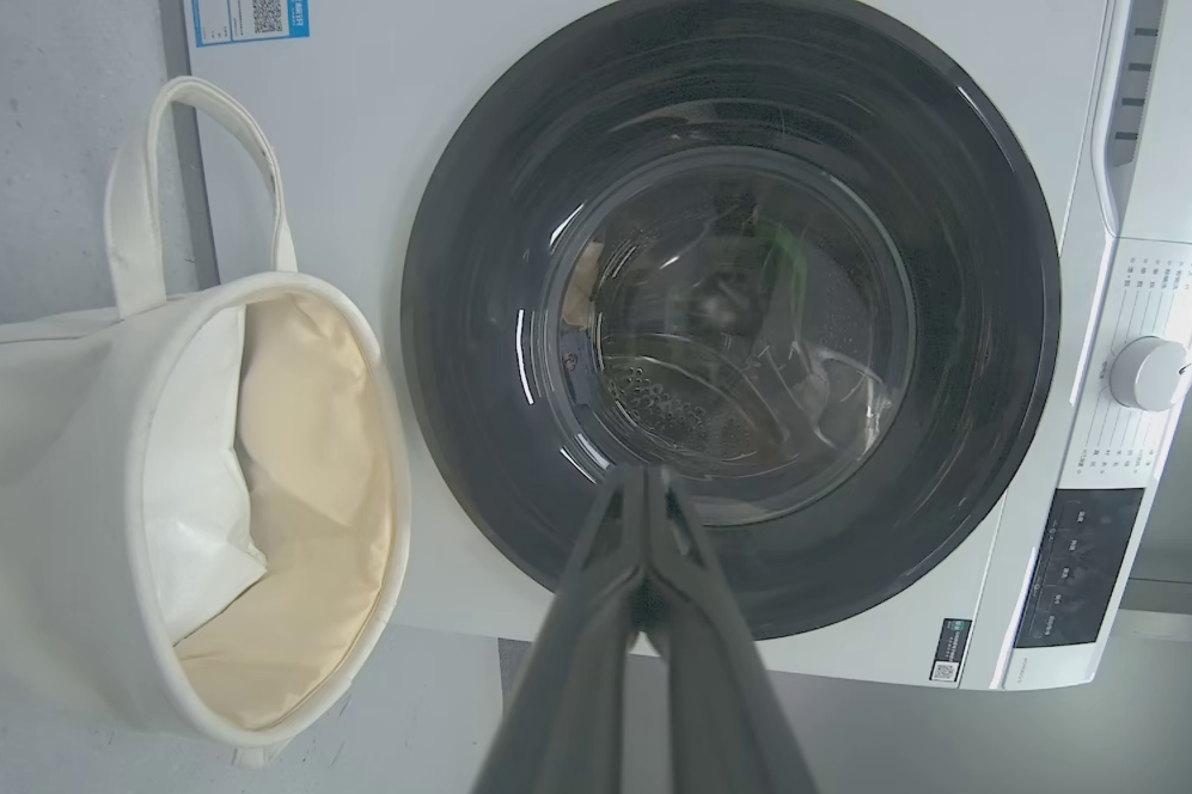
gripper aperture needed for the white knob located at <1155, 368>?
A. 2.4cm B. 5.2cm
B
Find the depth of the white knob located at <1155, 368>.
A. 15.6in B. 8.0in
A
